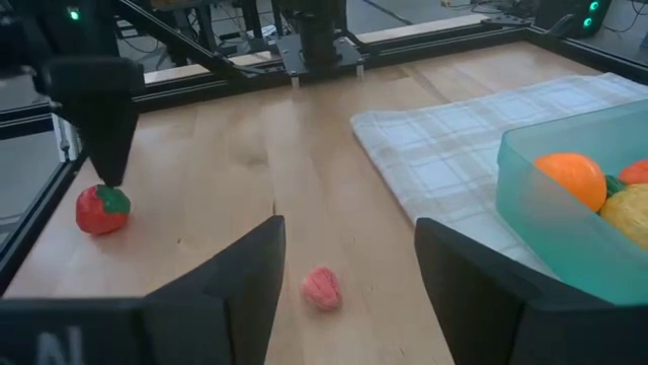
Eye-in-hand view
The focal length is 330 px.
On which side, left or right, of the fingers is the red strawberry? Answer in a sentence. For alignment with the red strawberry, the direction of travel is left.
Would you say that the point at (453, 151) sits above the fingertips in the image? Yes.
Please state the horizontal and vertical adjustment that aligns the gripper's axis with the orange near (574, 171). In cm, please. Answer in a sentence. To line the gripper up with the orange near (574, 171) in its own frame, it should move 17 cm right and 2 cm down.
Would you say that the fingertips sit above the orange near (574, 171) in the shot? No.
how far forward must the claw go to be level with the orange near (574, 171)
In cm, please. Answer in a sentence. Only counting the approach direction, the orange near (574, 171) is forward of the fingertip plane by 12 cm.
